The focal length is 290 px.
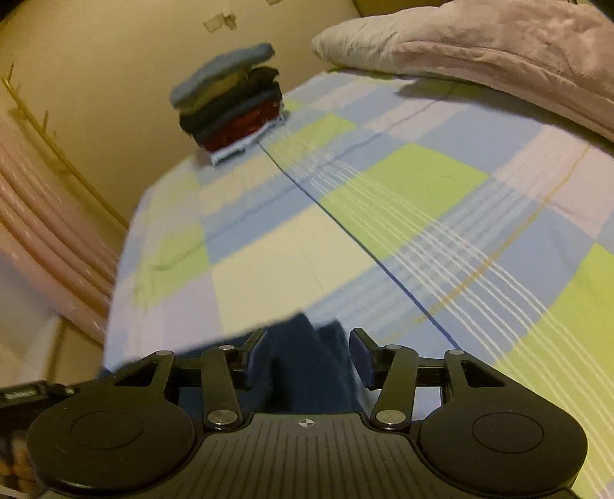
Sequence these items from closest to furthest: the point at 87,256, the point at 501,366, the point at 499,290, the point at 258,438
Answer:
1. the point at 258,438
2. the point at 501,366
3. the point at 499,290
4. the point at 87,256

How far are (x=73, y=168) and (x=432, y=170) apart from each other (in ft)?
5.536

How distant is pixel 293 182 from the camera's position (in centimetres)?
36.1

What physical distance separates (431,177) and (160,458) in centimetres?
30.8

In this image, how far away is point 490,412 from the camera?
0.052 metres

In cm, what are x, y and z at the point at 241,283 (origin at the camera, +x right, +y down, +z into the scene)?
(-6.9, 1.7, 28.8)

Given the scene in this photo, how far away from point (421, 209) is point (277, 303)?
16.1cm

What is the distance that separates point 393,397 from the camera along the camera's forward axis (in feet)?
0.216

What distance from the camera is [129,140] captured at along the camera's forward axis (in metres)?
1.234

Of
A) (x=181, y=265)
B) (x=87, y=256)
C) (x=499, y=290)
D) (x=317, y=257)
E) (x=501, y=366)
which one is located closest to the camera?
(x=501, y=366)

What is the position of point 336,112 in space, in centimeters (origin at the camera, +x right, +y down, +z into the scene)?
(4.9, -27.4, 45.2)

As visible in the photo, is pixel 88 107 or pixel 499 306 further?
pixel 88 107

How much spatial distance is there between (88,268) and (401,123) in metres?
1.278

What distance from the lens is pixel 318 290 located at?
0.802 ft

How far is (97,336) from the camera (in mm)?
939

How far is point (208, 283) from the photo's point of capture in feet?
1.008

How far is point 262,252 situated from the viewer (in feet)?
0.991

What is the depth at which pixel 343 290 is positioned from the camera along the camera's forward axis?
234 mm

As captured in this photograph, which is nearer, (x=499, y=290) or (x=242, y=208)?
(x=499, y=290)

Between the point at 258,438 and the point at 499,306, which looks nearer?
the point at 258,438

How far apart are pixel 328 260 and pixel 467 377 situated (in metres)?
0.191

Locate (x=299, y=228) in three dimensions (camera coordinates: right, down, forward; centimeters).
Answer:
(-1.0, -4.1, 30.2)

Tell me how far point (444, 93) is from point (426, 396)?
0.445 metres
